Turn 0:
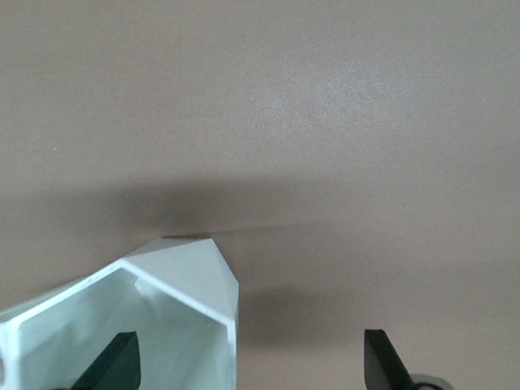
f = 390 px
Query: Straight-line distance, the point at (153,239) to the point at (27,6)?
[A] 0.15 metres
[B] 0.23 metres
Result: A
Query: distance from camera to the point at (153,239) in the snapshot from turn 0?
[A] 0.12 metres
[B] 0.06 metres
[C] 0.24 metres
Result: C
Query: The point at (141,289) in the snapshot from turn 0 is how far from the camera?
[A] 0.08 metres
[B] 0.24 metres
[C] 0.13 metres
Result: B
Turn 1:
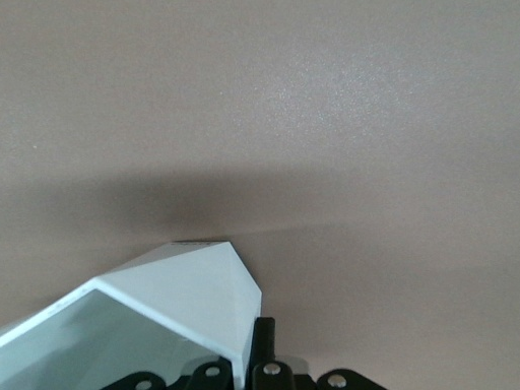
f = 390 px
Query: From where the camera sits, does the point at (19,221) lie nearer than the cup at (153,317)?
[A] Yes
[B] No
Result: B
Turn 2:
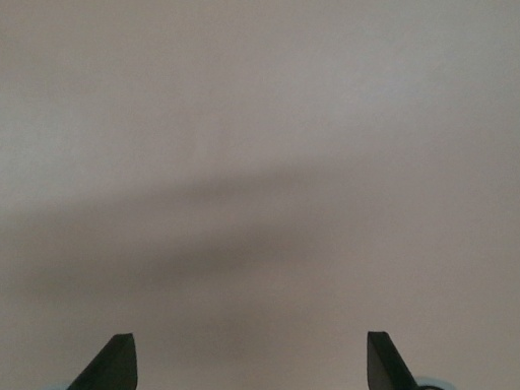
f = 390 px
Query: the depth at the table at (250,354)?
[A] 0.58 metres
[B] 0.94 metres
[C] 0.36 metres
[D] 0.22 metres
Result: A
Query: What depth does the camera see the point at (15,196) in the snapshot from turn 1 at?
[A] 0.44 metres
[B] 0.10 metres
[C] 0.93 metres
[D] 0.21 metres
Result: D
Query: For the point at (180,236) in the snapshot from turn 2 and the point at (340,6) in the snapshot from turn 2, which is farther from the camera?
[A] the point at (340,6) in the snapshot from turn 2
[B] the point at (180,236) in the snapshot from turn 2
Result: B
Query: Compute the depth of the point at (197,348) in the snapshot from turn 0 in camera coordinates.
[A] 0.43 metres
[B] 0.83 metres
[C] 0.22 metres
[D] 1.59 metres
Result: C
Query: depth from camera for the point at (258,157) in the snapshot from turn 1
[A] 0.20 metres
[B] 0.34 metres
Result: A
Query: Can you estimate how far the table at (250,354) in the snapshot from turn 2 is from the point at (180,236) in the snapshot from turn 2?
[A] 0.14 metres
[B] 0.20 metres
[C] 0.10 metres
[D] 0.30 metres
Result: B
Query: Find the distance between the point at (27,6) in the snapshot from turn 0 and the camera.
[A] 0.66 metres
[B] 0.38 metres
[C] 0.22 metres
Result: C
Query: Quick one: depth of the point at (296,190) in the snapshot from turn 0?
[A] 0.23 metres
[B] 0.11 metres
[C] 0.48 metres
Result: A
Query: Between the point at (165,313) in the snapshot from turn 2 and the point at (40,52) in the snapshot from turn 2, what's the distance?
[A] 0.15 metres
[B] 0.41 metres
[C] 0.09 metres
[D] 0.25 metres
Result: B
